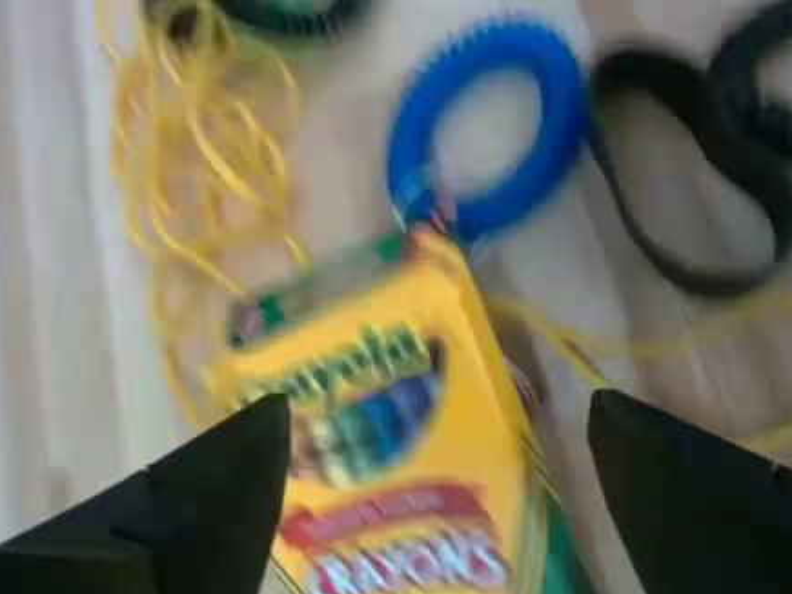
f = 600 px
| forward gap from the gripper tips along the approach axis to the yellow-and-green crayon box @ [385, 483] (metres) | 0.027 |
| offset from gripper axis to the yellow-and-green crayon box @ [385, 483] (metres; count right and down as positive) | -0.014, 0.032 |
